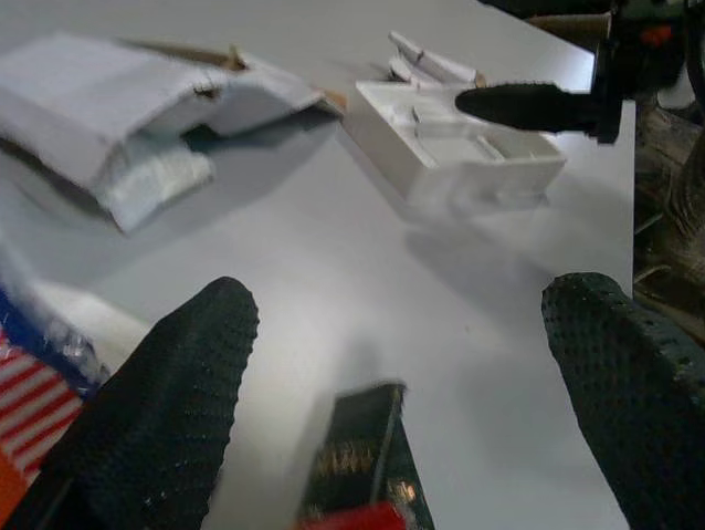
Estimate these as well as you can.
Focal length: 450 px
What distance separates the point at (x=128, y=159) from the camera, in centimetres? About 19.7 centimetres
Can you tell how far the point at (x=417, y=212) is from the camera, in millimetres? About 269 millimetres
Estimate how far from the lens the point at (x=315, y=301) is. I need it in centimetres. About 20.1 centimetres
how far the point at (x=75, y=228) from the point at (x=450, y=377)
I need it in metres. About 0.172 metres
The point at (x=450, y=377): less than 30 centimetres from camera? Yes
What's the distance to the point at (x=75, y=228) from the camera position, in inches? About 7.6 inches
